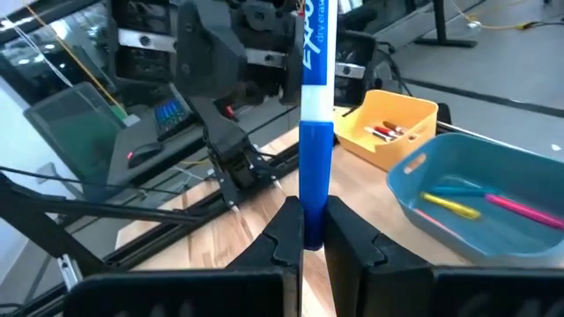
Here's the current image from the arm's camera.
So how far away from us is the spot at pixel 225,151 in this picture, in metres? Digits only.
0.577
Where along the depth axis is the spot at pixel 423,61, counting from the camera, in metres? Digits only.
3.010
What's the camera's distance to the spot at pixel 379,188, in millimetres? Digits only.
519
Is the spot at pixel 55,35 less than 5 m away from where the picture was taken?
Yes
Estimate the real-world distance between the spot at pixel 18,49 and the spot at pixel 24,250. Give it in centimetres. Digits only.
203.2
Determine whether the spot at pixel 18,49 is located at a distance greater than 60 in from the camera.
Yes
